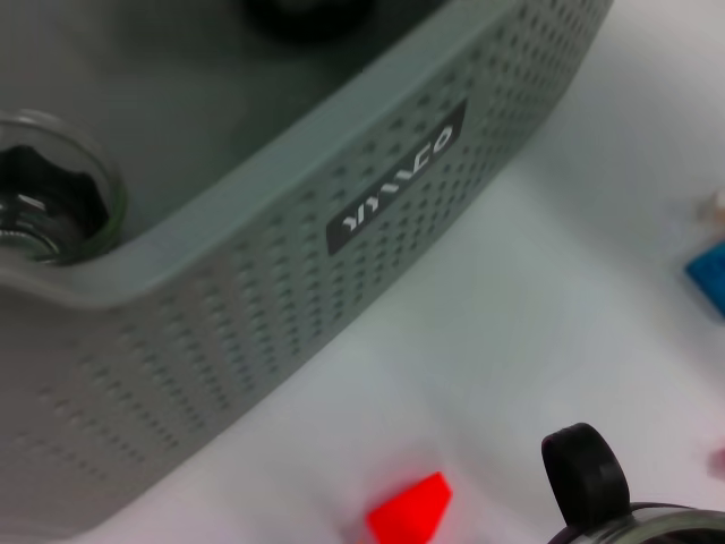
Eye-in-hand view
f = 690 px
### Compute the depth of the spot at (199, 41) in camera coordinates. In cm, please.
34.6cm.

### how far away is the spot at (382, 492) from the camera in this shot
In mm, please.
It's 266mm away.

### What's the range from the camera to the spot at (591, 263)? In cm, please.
About 30.8cm from the camera.

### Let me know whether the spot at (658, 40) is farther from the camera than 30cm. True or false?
True.

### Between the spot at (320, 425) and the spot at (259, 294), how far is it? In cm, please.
Approximately 10.4cm.

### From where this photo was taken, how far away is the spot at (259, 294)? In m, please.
It's about 0.187m away.

